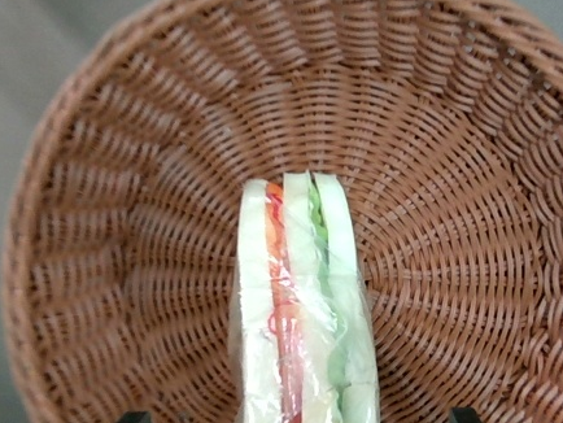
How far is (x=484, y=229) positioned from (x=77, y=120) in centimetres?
20.3

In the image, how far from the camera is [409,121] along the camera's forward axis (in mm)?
252

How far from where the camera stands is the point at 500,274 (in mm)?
243

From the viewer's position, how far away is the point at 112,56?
232mm

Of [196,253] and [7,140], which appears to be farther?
[7,140]

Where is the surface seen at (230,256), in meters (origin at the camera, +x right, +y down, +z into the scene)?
(-0.027, 0.024, 0.271)

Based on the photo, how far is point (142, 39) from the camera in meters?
0.23

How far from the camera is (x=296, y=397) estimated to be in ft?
0.56

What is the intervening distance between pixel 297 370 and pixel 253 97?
0.14 m

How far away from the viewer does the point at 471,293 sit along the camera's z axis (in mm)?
248

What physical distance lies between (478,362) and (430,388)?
0.093 feet

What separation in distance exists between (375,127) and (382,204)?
0.04 m

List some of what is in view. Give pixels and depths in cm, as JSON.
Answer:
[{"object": "basket", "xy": [539, 132], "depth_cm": 22.2}, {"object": "sandwich", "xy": [302, 361], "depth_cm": 17.7}]

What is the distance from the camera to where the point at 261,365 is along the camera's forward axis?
0.586 feet

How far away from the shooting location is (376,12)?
0.23 metres

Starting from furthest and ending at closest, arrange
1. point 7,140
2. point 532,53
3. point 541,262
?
point 7,140 → point 541,262 → point 532,53

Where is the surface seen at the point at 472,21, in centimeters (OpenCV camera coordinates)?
(8.3, -8.2, 21.3)

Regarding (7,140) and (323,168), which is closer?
(323,168)
